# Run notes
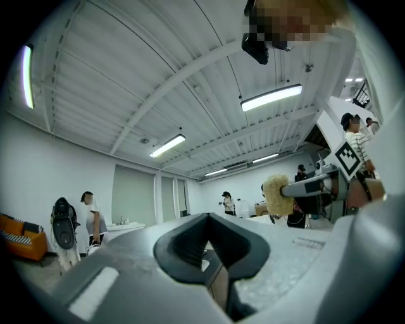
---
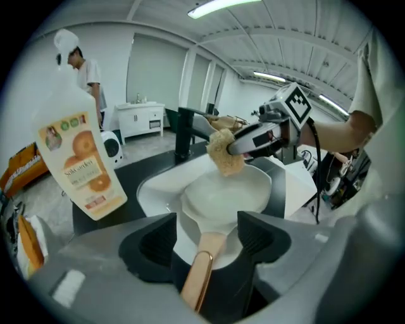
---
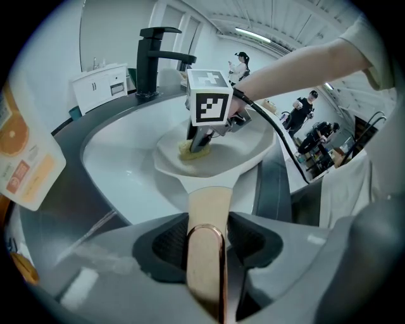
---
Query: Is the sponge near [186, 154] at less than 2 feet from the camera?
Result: yes
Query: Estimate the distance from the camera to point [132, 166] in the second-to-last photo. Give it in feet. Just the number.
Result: 0.9
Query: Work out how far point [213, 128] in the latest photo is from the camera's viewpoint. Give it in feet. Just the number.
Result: 0.6
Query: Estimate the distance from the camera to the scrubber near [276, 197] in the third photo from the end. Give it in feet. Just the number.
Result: 0.6
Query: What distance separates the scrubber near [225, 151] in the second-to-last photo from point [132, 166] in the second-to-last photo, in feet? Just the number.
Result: 1.0
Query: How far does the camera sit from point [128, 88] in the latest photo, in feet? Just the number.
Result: 5.1
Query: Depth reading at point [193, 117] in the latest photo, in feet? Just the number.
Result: 0.5
